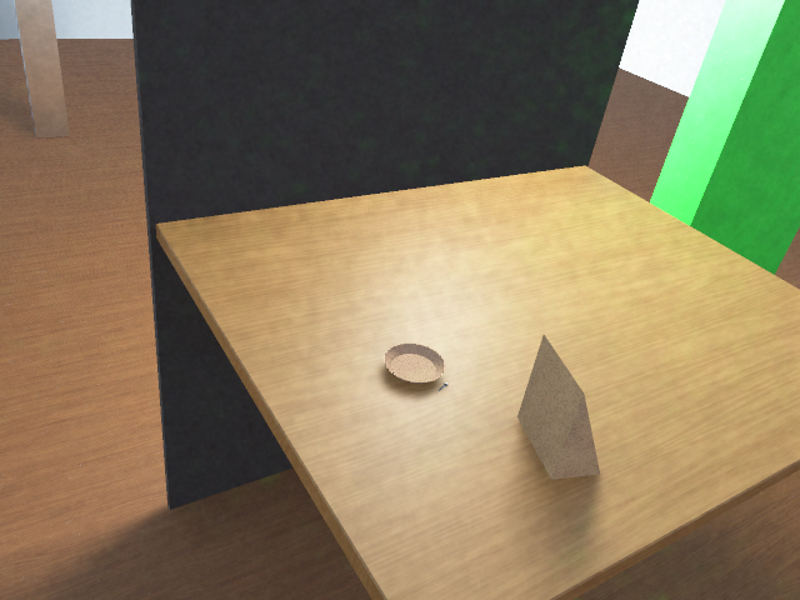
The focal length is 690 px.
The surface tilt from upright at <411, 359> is 88°.
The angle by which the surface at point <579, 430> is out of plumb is 0°.
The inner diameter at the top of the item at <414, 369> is 8 cm.
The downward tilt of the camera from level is 33°.
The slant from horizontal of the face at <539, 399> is 90°.
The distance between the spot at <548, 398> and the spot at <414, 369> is 21 cm.
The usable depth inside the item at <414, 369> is 1 cm.
